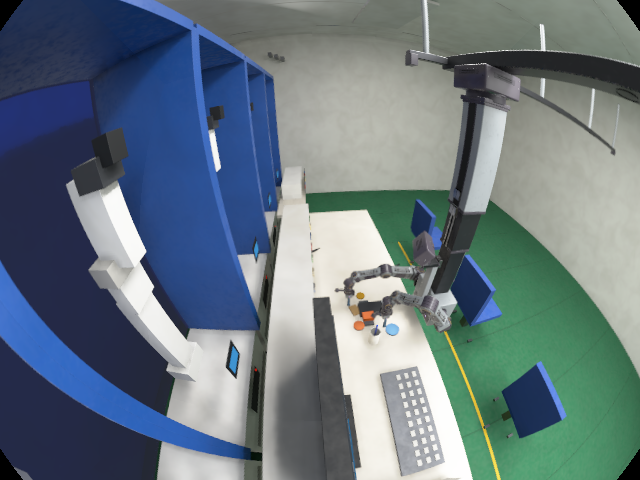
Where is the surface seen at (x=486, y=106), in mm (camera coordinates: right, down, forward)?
(660, -529, 635)

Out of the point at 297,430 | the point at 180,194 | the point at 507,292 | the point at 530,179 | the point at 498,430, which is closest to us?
the point at 297,430

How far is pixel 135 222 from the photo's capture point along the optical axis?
1127 millimetres

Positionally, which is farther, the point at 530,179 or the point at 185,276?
the point at 530,179

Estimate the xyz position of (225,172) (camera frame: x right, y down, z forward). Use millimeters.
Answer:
(-929, -663, 2066)

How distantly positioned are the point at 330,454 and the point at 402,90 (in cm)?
563.4

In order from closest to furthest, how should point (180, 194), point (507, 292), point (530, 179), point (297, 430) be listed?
point (297, 430)
point (180, 194)
point (507, 292)
point (530, 179)

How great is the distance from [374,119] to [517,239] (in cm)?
406.4

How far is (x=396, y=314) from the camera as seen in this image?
1538 mm

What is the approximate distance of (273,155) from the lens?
404.0cm

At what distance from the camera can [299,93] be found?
13.434 ft

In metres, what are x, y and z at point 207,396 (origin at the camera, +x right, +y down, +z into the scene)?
(-0.818, 1.138, 1.263)

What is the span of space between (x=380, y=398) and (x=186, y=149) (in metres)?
1.667

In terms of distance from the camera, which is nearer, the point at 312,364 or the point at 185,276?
the point at 312,364

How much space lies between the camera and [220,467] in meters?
0.835

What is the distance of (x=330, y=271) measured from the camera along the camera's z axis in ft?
6.399

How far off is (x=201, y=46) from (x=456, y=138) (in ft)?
19.253

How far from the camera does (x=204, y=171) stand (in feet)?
3.338

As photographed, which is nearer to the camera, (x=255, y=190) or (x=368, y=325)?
(x=368, y=325)

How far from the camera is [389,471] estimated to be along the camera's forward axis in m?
0.683

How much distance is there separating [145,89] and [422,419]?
2.212 metres

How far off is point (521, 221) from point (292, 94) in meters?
5.986

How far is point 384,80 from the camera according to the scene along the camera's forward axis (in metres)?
3.982
